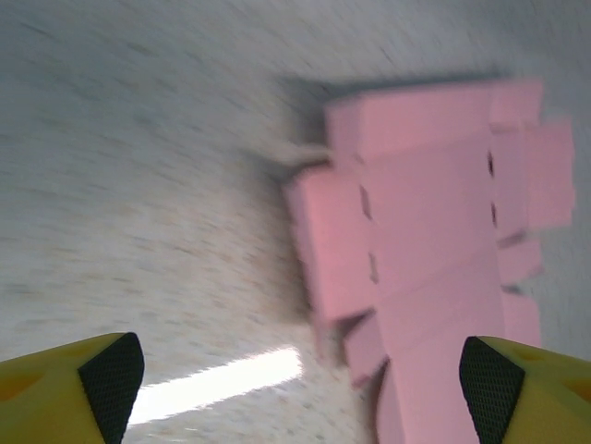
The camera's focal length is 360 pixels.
what depth is the spot at (492,361) at
Measure in millimetres. Reply in plain English.
=> The spot at (492,361) sits about 79 mm away.
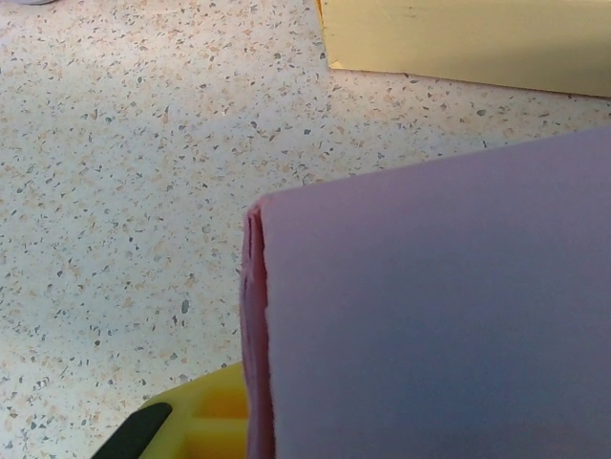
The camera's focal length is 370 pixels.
what depth is the spot at (472,101) at
Measure in millimetres. Reply in plain English.
=> The spot at (472,101) sits about 158 mm away.
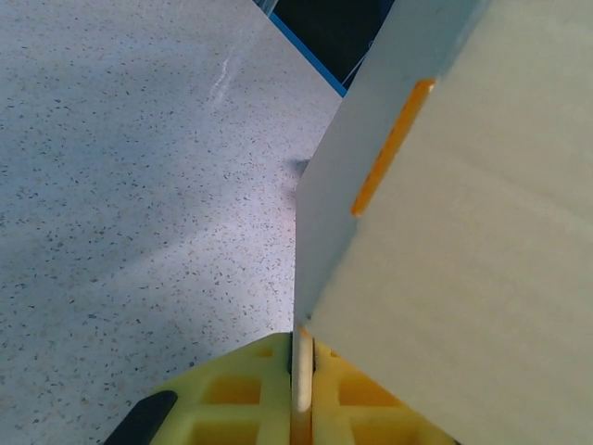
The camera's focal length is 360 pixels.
what depth is the spot at (105,218) at
Measure in millimetres. Reply in plain English.
=> The spot at (105,218) sits about 284 mm away.
